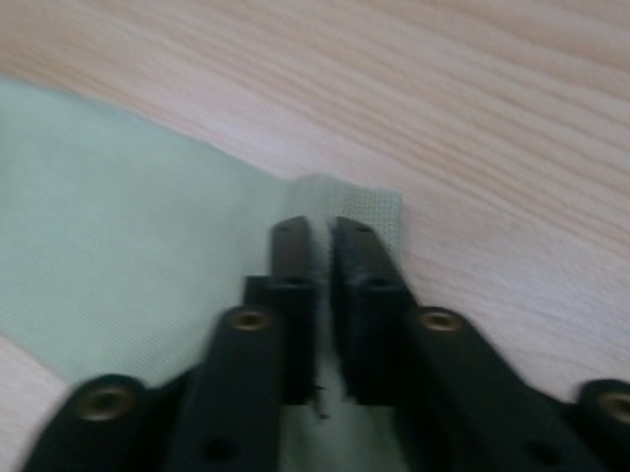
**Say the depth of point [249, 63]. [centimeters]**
14.9 cm

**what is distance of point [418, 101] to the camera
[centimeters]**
14.3 cm

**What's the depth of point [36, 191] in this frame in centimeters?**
10.9 cm

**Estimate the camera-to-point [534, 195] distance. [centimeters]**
13.0 cm

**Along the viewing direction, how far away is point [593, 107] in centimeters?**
14.4 cm

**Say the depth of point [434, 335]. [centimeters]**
7.0 cm

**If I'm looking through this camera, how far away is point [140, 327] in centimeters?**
9.2 cm

